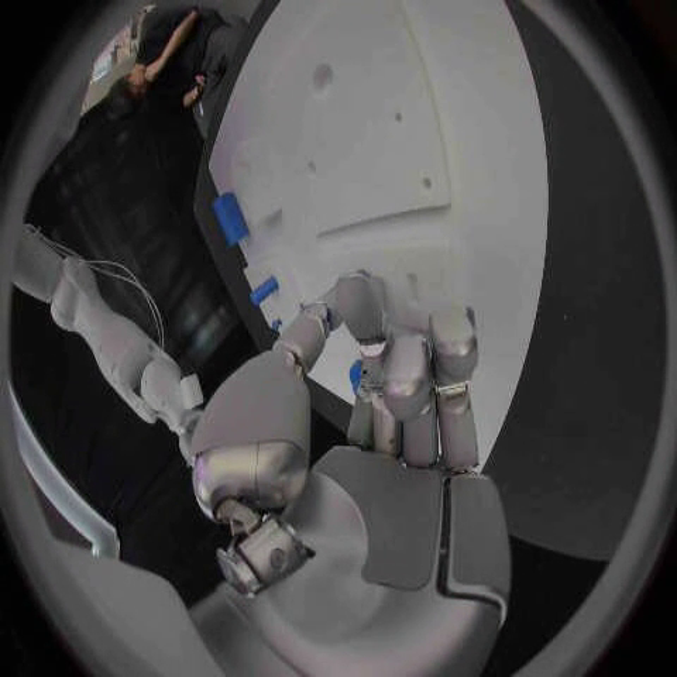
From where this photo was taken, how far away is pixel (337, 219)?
about 0.123 meters
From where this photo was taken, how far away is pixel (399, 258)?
about 0.110 meters
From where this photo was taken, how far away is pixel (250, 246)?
about 0.256 meters
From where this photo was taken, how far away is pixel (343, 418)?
about 0.402 meters
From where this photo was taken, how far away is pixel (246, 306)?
about 0.483 meters
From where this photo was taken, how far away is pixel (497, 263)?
about 0.077 meters
